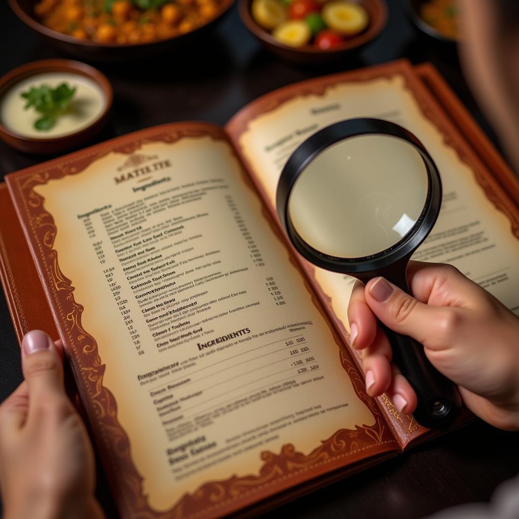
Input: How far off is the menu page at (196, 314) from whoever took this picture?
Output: 59.4cm
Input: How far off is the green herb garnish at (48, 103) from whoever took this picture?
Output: 70.4cm
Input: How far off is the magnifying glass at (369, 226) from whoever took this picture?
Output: 57.5cm
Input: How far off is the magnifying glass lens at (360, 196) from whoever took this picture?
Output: 57.7cm
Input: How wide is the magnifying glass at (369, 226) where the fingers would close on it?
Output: 9.6cm
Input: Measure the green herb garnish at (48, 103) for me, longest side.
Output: 4.3cm
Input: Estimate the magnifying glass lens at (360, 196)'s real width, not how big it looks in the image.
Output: 7.5cm
